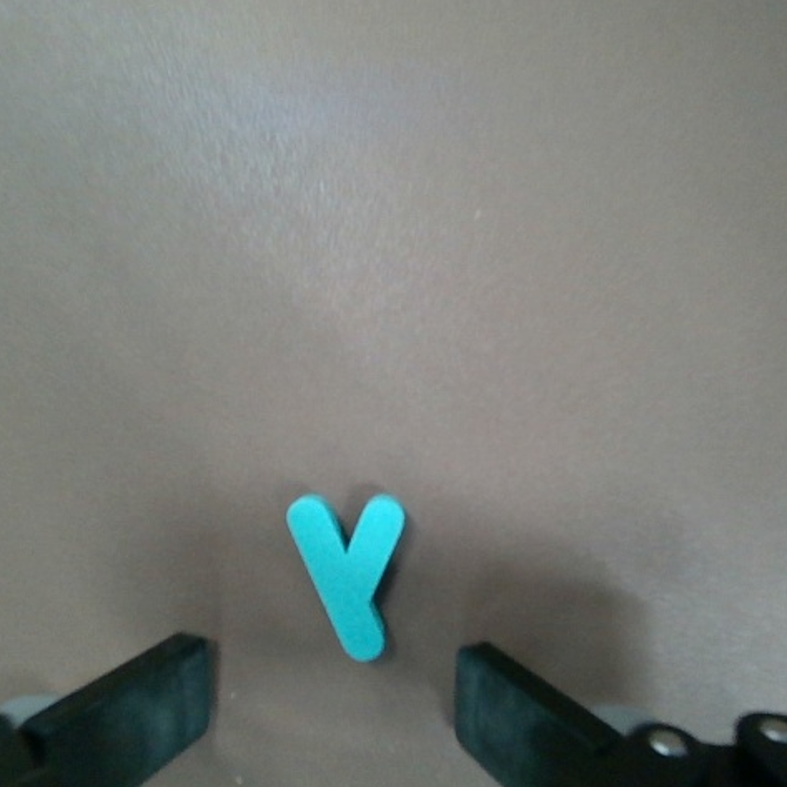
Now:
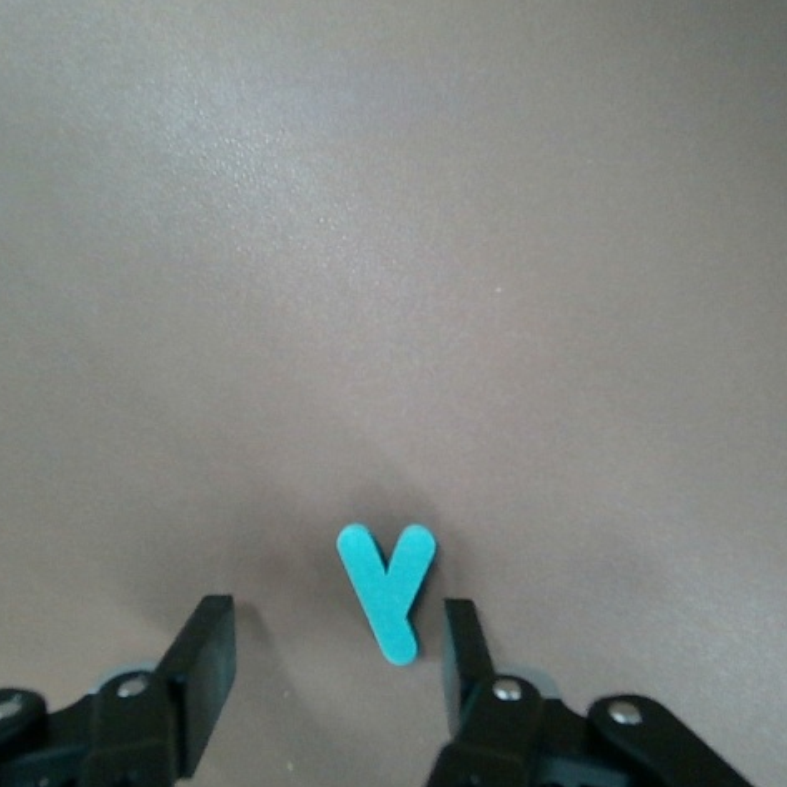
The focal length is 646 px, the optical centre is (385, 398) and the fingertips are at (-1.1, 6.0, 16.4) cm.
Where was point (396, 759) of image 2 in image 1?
[366, 773]
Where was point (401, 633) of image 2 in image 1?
[364, 621]
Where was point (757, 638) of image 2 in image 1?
out of view
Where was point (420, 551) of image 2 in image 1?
[386, 525]
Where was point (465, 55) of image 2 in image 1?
out of view
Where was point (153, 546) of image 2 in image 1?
[72, 525]
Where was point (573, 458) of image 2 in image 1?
[569, 413]
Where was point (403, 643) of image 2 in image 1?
[366, 633]
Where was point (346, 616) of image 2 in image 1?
[298, 603]
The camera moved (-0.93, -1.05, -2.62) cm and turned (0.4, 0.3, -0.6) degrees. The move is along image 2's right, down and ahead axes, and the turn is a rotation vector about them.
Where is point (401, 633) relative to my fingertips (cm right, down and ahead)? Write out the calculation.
Match in image 1: (364, 621)
Lens distortion: small
With the camera's turn undone = (364, 621) rotated by (-0.4, -0.3, 0.6) degrees = (358, 626)
Shift in x = 358 - 401 = -43 px
Pixels from centre = 358 - 385 = -27 px
Depth = (focal length * move right - pixels from centre * move ahead) / shift = (646 * (-0.93) - (-27) * (-2.62)) / (-43) = (-600.78 - 70.74) / (-43) = -671.52 / (-43) = 15.6 cm
Right of the camera = (x - centre x) * depth / focal length = (401 - 385) * 15.6 / 646 = 0.4 cm
Down from the camera = (y - centre y) * depth / focal length = (633 - 398) * 15.6 / 646 = 5.7 cm
Offset = (right, down, depth) - fingertips = (0.4, 5.7, 15.6) - (-1.1, 6.0, 16.4) = (1.5, -0.3, -0.8) cm
Between the fingers? yes
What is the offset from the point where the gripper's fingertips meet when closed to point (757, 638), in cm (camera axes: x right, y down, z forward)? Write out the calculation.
Match in image 1: out of view, so can't triangulate
Depth by eye ~ 15.9 cm
Right of the camera ~ 9.3 cm
Down from the camera ~ 6.0 cm
Offset = (right, down, depth) - fingertips = (9.3, 6.0, 15.9) - (-1.1, 6.0, 16.4) = (10.4, 0.0, -0.5) cm
Between the fingers? no
